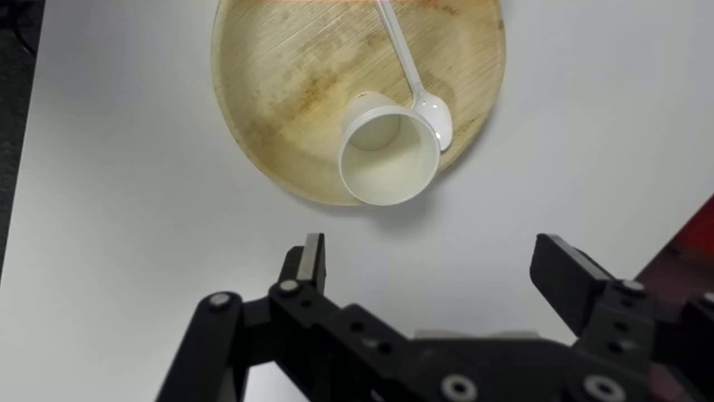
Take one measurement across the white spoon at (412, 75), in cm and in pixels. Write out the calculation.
Actual size ≈ 12.6 cm
Endpoints: (383, 23), (450, 143)
Size in pixels = sqrt((450 - 383)^2 + (143 - 23)^2) = 137 px
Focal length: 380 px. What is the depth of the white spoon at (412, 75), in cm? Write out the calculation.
Distance from the camera = focal length * actual size / size in pixels = 380 * 12.6 / 137 = 34.9 cm
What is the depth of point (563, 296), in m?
0.138
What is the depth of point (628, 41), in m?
0.389
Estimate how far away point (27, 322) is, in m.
0.470
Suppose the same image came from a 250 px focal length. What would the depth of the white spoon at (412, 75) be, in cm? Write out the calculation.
Distance from the camera = focal length * actual size / size in pixels = 250 * 12.6 / 137 = 23.0 cm
